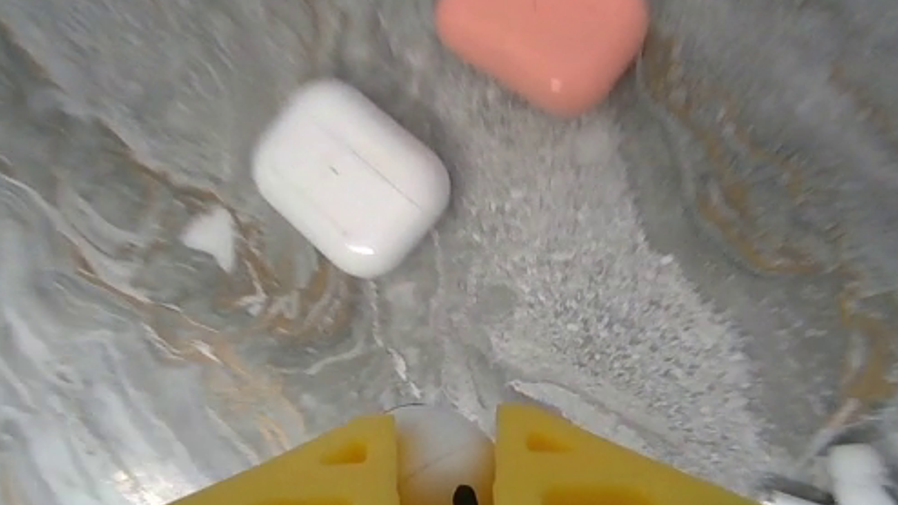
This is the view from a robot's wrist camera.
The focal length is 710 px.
Operator: Is the white charging case at <339, 169> less than 3 centimetres wide from edge to edge?
(A) Yes
(B) No
Robot: B
Operator: Compared with the white charging case at <339, 169>, is the small white earbud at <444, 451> down or up in the picture?
(A) down
(B) up
Robot: A
Operator: quick depth q: does the white charging case at <339, 169> need to go farther from the cam or closer to the cam to get to the small white earbud?
(A) closer
(B) farther
Robot: A
